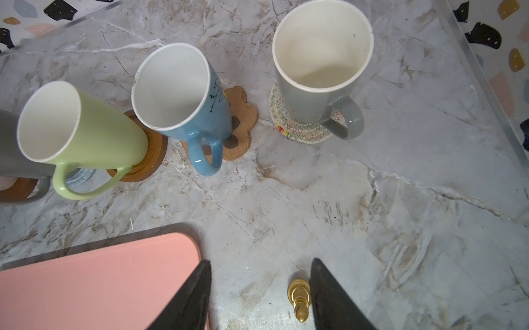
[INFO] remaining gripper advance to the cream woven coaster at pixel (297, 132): 0.177 meters
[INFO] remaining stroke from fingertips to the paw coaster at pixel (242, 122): 0.199 meters
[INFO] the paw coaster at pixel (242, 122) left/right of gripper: left
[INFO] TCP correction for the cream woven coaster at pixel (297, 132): right: 0.052 meters, up: 0.010 meters
